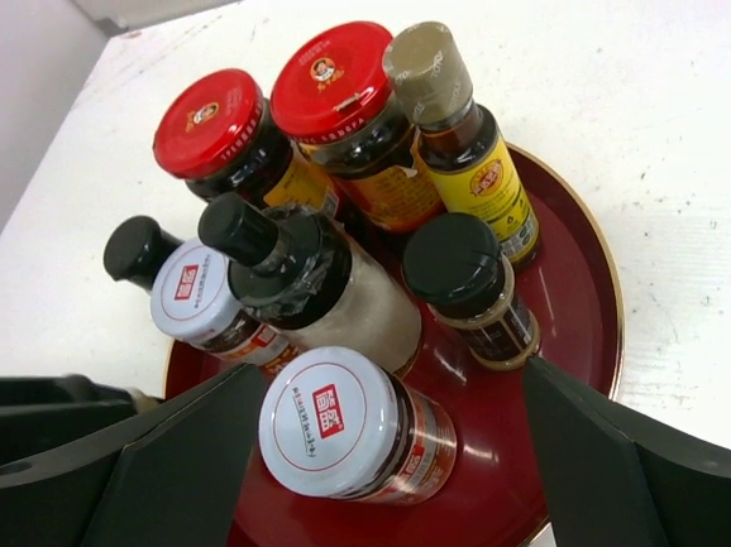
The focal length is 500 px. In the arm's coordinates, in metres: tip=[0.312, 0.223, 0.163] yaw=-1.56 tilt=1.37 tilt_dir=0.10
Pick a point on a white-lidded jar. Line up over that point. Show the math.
White-lidded jar: pixel (347, 432)
Going straight down, the gripper lands at: (504, 454)
Offset right in the image ≈ -0.040 m
Offset up in the image ≈ -0.005 m, ignoring height (the point only appears above the landing spot because of the viewpoint)
Image right, in the arm's axes = (cos(yaw), sin(yaw)) = (cos(-1.56), sin(-1.56)) = (0.011, -1.000)
Image up, in the arm's axes = (-sin(yaw), cos(yaw)) = (1.000, 0.011)
Move = offset right * image right + offset up * image up = -0.040 * (0.011, -1.000) + (-0.005) * (1.000, 0.011) = (-0.005, 0.040) m
Target = tip + move = (0.312, 0.223) + (-0.005, 0.040) = (0.307, 0.263) m
Length of the move = sqrt((-0.005)^2 + 0.040^2) = 0.040 m
Already lined up (within 0.02 m)? 0.040 >= 0.02, so no
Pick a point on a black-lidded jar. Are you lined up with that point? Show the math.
Black-lidded jar: pixel (457, 268)
Going straight down, the gripper lands at: (504, 454)
Offset right in the image ≈ 0.014 m, ignoring height (the point only appears left of the landing spot because of the viewpoint)
Offset up in the image ≈ 0.051 m
Image right, in the arm's axes = (cos(yaw), sin(yaw)) = (cos(-1.56), sin(-1.56)) = (0.011, -1.000)
Image up, in the arm's axes = (-sin(yaw), cos(yaw)) = (1.000, 0.011)
Move = offset right * image right + offset up * image up = 0.014 * (0.011, -1.000) + 0.051 * (1.000, 0.011) = (0.051, -0.013) m
Target = tip + move = (0.312, 0.223) + (0.051, -0.013) = (0.363, 0.210) m
Length of the move = sqrt(0.051^2 + (-0.013)^2) = 0.053 m
Lined up (within 0.02 m)? 0.053 >= 0.02, so no
